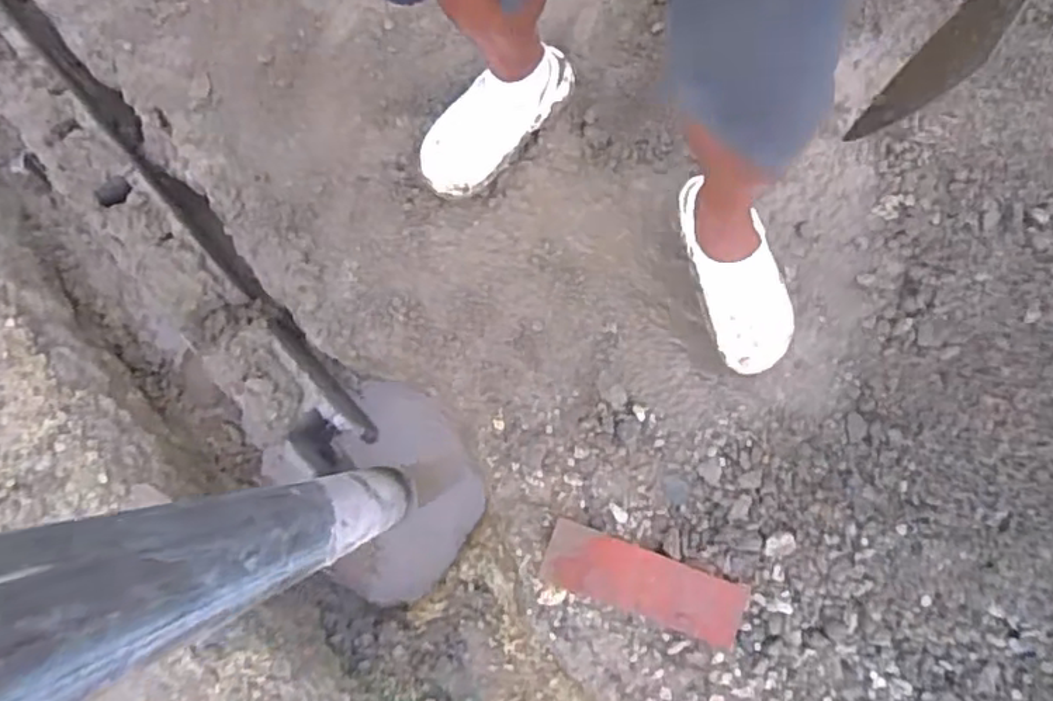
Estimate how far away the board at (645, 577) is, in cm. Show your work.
Edge pixels: (546, 547), (742, 622)
Actual size: about 25.8 cm
Size in pixels = sqrt((742 - 546)^2 + (622 - 547)^2) = 210 px
Focal length: about 790 px
Depth = focal length * actual size / size in pixels = 790 * 25.8 / 210 = 97.1 cm
